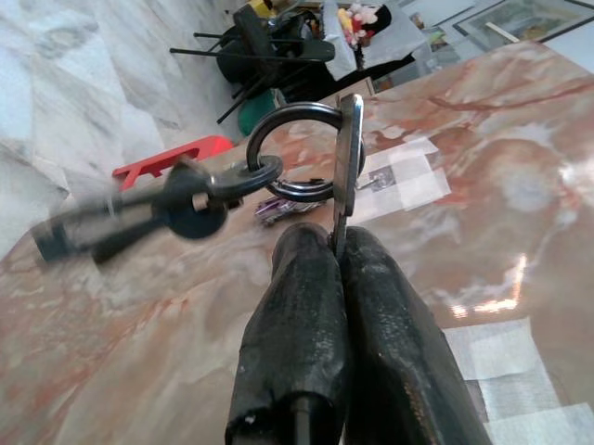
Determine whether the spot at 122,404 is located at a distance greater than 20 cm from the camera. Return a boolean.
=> true
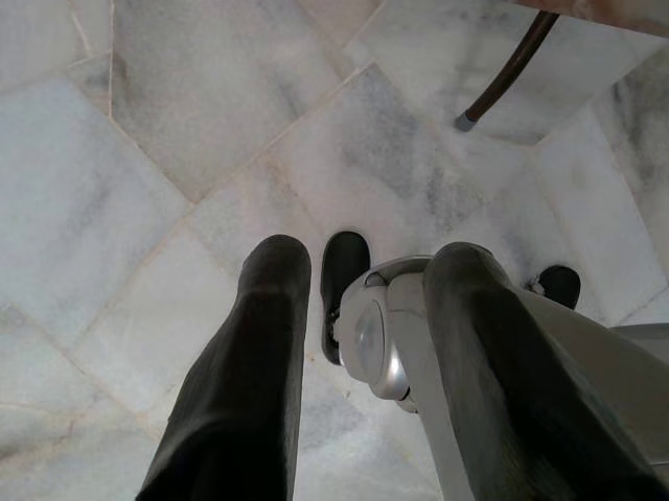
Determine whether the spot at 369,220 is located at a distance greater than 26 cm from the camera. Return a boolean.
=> true
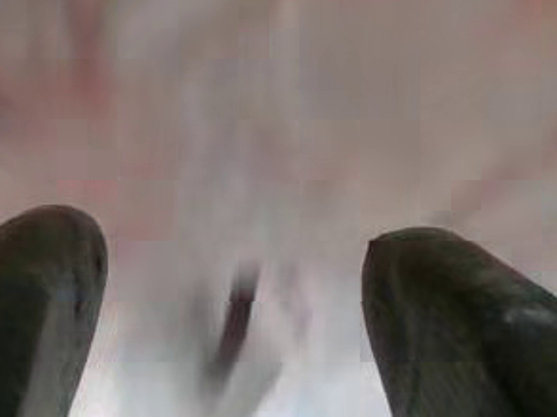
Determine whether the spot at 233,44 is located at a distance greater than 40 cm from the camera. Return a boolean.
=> false
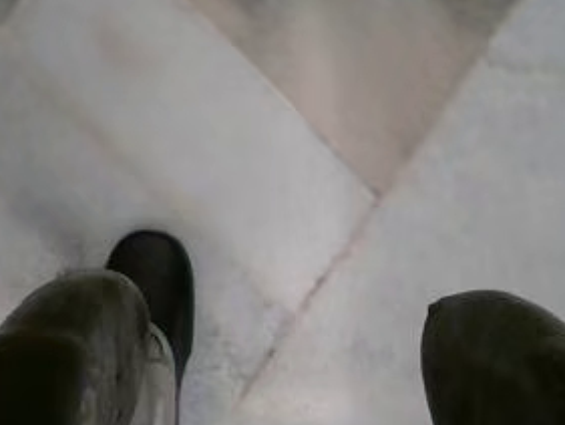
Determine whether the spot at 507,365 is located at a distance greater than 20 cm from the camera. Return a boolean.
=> false
